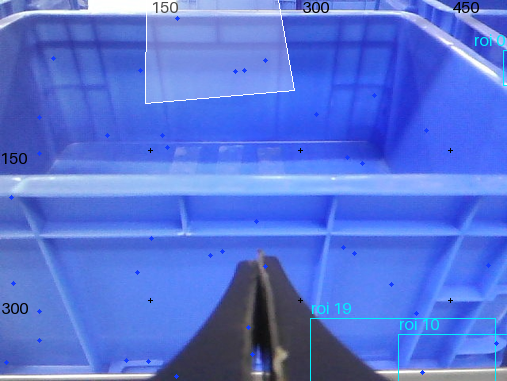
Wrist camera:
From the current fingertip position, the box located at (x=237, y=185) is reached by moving 1 cm left, 1 cm up and 6 cm forward.
